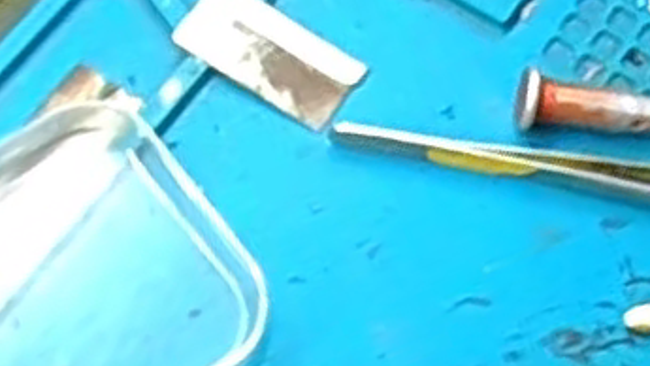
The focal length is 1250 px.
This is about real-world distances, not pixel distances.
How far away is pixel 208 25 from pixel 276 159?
0.112ft

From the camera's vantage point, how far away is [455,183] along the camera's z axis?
26.8cm

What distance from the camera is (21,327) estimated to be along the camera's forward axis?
0.249m

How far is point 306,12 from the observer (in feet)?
0.933

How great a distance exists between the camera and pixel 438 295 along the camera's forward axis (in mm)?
258

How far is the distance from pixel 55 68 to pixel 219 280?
6.2 centimetres

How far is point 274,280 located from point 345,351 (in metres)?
0.021

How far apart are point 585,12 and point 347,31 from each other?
0.184 feet

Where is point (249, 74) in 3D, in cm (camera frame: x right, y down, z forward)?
(-1.7, -2.4, 27.5)

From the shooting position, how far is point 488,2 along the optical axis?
28.7 cm

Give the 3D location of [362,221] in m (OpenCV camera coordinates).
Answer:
(0.008, 0.008, 0.264)

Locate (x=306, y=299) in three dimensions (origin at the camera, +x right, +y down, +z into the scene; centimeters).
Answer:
(-0.4, 2.4, 25.7)

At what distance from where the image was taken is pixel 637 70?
0.928 feet

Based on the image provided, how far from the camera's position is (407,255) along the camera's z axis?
0.859 feet

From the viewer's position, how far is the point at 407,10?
28.6 cm

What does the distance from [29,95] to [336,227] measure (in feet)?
0.240

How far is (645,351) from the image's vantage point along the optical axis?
25.4 centimetres
